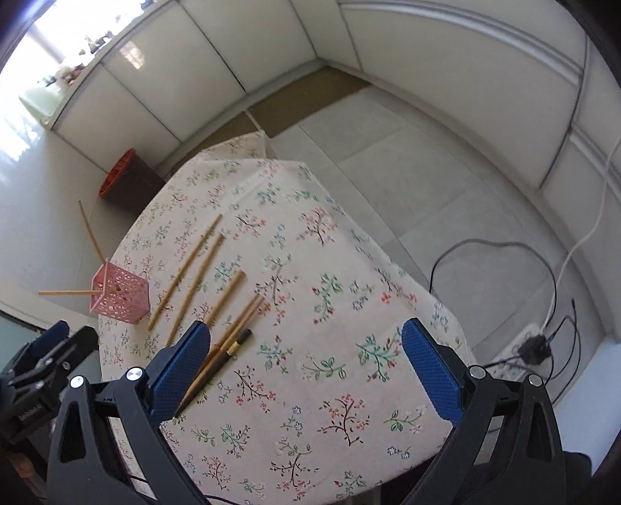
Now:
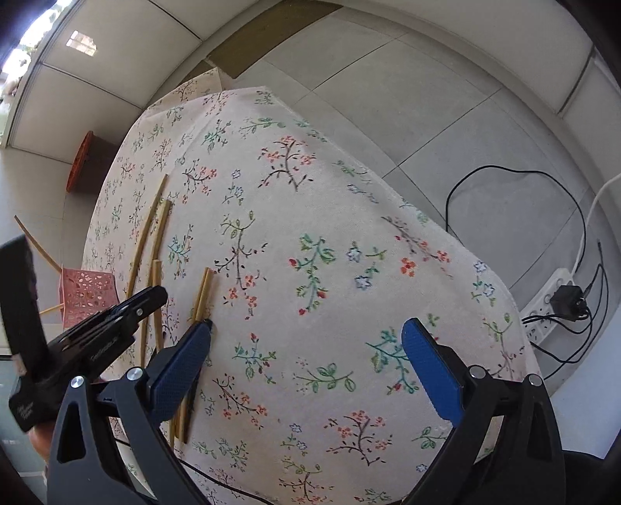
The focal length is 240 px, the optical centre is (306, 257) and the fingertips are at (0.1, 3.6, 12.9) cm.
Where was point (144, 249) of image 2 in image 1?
[189, 267]
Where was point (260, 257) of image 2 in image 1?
[291, 284]
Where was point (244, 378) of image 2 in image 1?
[263, 369]
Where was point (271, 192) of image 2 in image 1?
[305, 244]
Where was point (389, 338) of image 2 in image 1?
[370, 341]
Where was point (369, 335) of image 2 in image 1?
[358, 339]
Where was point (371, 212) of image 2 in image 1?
[367, 264]
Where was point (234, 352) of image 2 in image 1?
[259, 349]
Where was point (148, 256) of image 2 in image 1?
[194, 273]
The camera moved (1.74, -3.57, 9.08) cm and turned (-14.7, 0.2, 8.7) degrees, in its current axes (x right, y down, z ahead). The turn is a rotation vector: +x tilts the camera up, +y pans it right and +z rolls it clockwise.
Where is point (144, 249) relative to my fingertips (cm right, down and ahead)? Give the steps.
In image 1: (189, 267)
Lens distortion: too large to triangulate
Estimated depth ≈ 25.5 cm
Right of the camera ≈ -20.7 cm
Down from the camera ≈ -1.0 cm
From the fingertips = (right, down, depth) - fingertips = (-20.7, -1.0, 25.5) - (0.1, 3.6, 12.9) = (-20.8, -4.6, 12.6) cm
Between the fingers? no
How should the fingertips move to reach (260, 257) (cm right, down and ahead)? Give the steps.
In image 1: (291, 284)
Lens distortion: small
Corrected for the turn = (291, 284) rotated by (14.7, -0.2, -8.7) degrees = (290, 224)
Shift in y = 224 - 257 = -33 px
Pixels from centre = 224 - 257 = -33 px
Depth = (focal length · move down - pixels from centre · move ahead) / shift = (240 · (-3.57) - (-33) · 9.08) / (-33) = (-856.8 - (-299.64)) / (-33) = -557.16 / (-33) = 16.9 cm
Right of the camera = (x - centre x) · depth / focal length = (260 - 306) · 16.9 / 240 = -3.2 cm
Down from the camera = (y - centre y) · depth / focal length = (257 - 257) · 16.9 / 240 = 0.0 cm
From the fingertips = (right, down, depth) - fingertips = (-3.2, 0.0, 16.9) - (0.1, 3.6, 12.9) = (-3.3, -3.6, 4.0) cm
Between the fingers? no
